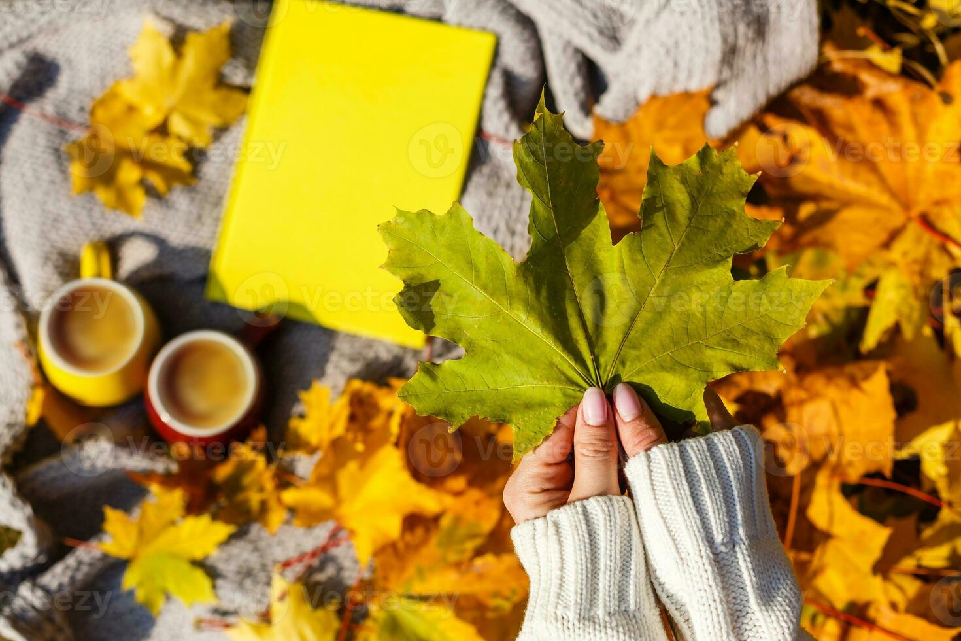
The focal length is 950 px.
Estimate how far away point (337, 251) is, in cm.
71.5
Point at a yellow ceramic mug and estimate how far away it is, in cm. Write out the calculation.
Position in the image: (116, 348)
Edge pixels: (92, 244), (100, 405)
Span in pixels = √((100 - 92)² + (405 - 244)²) = 161 px
Physical span ≈ 11.4 cm
Depth = focal length × physical span / span in pixels = 950 × 11.4 / 161 = 67.3 cm
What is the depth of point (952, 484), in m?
0.640
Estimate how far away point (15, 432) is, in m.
0.684
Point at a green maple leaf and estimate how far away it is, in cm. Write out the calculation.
Position in the image: (592, 291)
Edge pixels: (404, 314), (826, 284)
Span in pixels = √((826 - 404)² + (314 - 284)²) = 423 px
Physical span ≈ 21.6 cm
Depth = focal length × physical span / span in pixels = 950 × 21.6 / 423 = 48.5 cm
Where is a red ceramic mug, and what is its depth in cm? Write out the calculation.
Position in the image: (204, 389)
Edge pixels: (148, 416), (257, 362)
Span in pixels = √((257 - 148)² + (416 - 362)²) = 122 px
Physical span ≈ 8.6 cm
Depth = focal length × physical span / span in pixels = 950 × 8.6 / 122 = 67.0 cm
